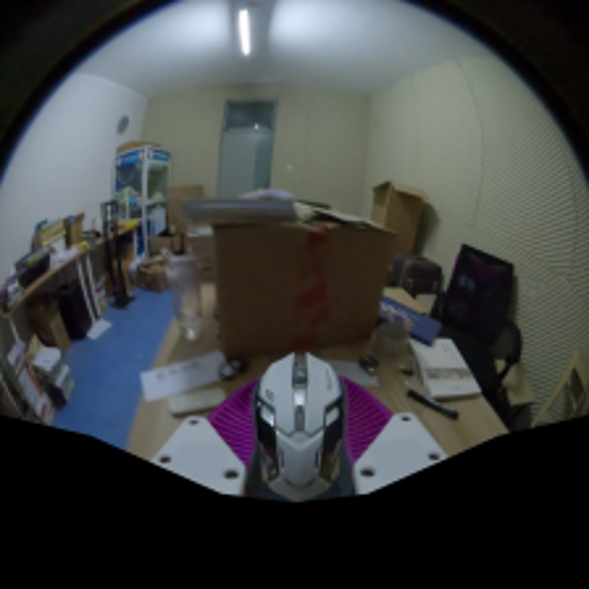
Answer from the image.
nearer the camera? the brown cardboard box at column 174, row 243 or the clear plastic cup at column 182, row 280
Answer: The clear plastic cup.
